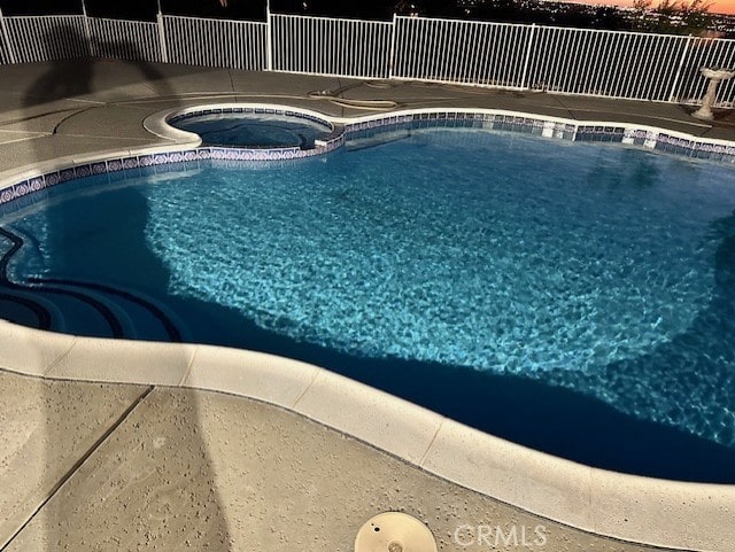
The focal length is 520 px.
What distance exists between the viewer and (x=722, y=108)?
42.1ft

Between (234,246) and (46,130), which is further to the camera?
(46,130)

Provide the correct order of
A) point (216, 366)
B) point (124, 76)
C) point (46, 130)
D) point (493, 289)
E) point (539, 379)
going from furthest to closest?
point (124, 76) → point (46, 130) → point (493, 289) → point (539, 379) → point (216, 366)

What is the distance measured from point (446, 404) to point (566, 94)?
1168 cm

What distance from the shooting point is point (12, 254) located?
6.14m

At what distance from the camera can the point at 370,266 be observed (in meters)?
6.33

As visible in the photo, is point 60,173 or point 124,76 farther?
point 124,76

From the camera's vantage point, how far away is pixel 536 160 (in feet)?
32.5

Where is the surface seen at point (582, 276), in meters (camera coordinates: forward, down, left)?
(6.38, 0.00, -2.65)

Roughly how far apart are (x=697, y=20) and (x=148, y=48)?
14977 mm

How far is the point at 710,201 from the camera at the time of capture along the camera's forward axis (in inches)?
339

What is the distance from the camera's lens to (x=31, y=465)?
3.05 meters

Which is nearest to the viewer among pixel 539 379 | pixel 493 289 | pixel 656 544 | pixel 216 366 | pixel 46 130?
pixel 656 544

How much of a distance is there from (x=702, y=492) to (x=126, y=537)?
130 inches

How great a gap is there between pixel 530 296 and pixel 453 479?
325 centimetres

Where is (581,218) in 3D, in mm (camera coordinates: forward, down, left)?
(7812, -864, -3223)

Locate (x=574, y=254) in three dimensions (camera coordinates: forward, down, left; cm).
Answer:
(685, -29, -274)

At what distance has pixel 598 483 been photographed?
10.3ft

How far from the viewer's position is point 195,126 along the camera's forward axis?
34.7ft

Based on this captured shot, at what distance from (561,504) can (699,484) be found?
94 centimetres

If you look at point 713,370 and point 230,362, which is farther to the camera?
point 713,370

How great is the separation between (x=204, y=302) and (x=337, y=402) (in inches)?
104

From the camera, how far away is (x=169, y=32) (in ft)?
47.6
